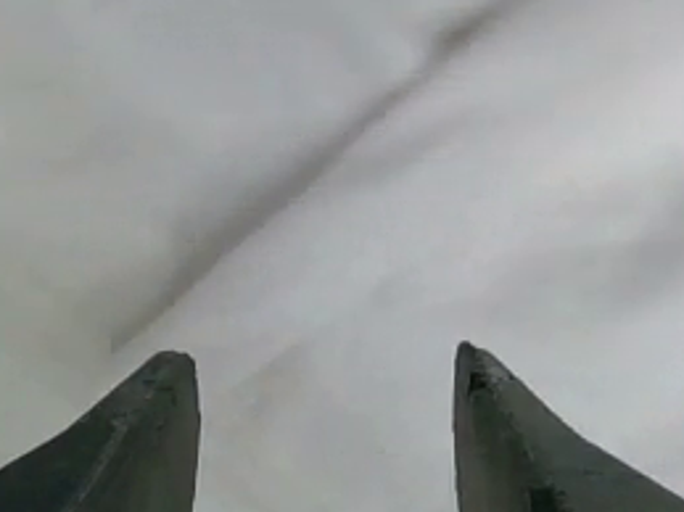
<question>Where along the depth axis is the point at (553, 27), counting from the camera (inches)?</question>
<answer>8.9 in</answer>
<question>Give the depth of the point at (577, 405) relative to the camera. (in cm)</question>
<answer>26.4 cm</answer>
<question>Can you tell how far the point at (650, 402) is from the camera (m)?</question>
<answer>0.260 m</answer>
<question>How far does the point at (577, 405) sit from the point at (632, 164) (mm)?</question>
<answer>65 mm</answer>
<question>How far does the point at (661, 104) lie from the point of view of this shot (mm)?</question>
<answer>229 mm</answer>
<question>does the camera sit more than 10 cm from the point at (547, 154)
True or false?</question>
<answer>true</answer>
